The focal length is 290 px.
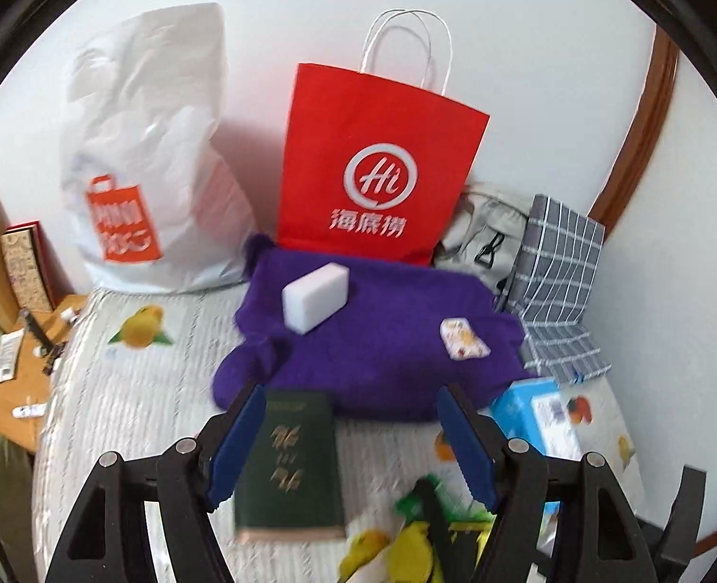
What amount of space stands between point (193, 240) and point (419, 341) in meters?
0.29

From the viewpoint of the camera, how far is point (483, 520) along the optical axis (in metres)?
0.19

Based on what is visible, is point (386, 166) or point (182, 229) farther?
point (386, 166)

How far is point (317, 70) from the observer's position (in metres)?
0.23

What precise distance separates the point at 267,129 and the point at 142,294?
0.919 ft

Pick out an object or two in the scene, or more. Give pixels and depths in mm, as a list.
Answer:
- white plastic bag [153, 171]: 186 mm
- red paper bag [381, 171]: 317 mm
- dark green book [290, 461]: 174 mm
- small fruit-print sachet [464, 345]: 369 mm
- purple towel [381, 342]: 346 mm
- grey pouch [487, 238]: 422 mm

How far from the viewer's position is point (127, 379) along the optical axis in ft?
0.74

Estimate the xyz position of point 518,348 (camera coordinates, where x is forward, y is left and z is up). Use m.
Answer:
(0.366, -0.229, -0.077)

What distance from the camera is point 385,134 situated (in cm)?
28.6

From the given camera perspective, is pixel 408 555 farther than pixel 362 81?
No

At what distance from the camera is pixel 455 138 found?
0.30 m

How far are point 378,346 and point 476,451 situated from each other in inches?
10.69

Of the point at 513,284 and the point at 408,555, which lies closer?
the point at 408,555

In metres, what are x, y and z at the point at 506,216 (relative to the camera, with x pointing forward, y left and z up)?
(0.394, -0.225, 0.116)

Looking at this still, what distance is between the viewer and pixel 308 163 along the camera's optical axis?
0.30 metres

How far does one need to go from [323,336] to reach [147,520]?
10.77 inches

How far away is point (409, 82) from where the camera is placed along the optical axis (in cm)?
34.3

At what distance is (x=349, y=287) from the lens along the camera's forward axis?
390mm
